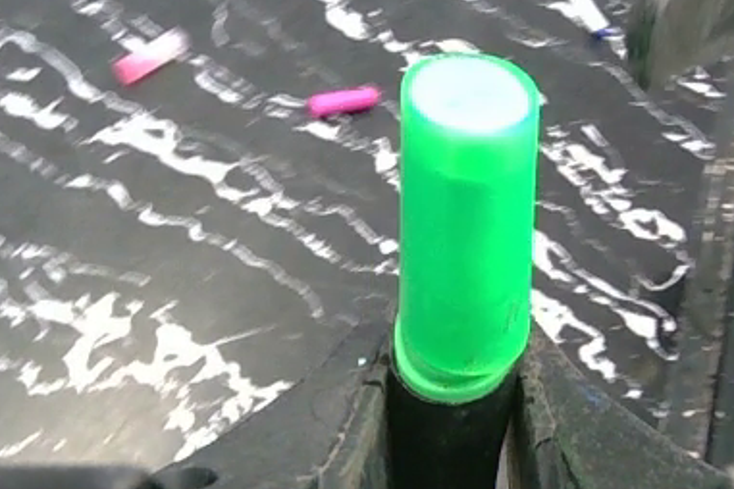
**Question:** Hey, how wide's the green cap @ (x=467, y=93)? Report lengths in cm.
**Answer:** 1.5 centimetres.

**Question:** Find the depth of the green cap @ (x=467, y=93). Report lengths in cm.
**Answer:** 8.8 centimetres.

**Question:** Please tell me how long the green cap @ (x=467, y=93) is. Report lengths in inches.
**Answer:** 1.7 inches.

